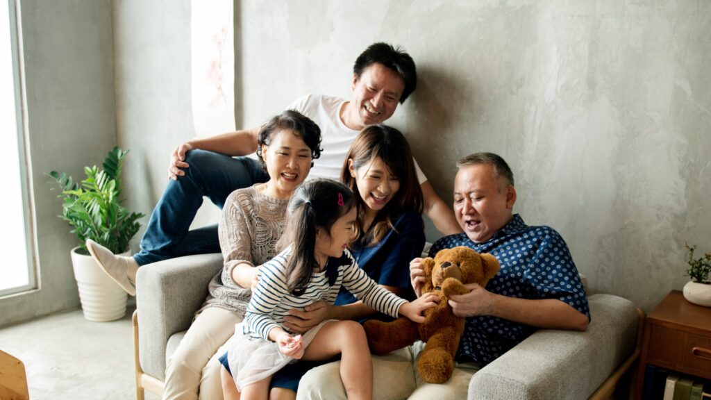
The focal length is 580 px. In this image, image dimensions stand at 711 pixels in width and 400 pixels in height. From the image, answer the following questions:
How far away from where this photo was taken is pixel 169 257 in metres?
2.60

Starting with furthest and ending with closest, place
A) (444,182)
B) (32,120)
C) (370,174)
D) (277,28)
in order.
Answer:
(32,120) → (277,28) → (444,182) → (370,174)

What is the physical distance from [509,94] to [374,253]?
2.74 feet

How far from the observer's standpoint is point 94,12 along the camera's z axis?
12.3ft

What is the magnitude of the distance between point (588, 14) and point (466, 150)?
68 cm

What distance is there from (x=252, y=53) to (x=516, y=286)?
1.97 m

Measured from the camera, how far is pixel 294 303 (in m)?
1.76

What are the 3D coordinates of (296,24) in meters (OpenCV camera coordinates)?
(-0.29, -0.88, 2.91)

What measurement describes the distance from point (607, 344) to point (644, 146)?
27.9 inches

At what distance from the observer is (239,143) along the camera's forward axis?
2.72 metres

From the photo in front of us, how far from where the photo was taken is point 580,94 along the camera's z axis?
6.90 ft

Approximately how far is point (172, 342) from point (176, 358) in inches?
7.6

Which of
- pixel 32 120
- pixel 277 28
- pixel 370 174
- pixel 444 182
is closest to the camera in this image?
pixel 370 174

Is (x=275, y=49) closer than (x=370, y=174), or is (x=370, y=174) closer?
(x=370, y=174)

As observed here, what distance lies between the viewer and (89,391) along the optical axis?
276 centimetres

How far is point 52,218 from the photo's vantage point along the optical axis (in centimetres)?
369

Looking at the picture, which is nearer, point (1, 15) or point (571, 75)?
point (571, 75)

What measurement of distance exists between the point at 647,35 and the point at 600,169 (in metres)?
0.48

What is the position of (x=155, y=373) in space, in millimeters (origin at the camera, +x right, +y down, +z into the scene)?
(-784, 678, 2270)

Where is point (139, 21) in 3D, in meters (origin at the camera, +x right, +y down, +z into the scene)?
(-1.37, -1.13, 3.66)

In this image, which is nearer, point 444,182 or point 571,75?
point 571,75

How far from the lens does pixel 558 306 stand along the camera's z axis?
171 centimetres

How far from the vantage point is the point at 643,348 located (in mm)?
1796
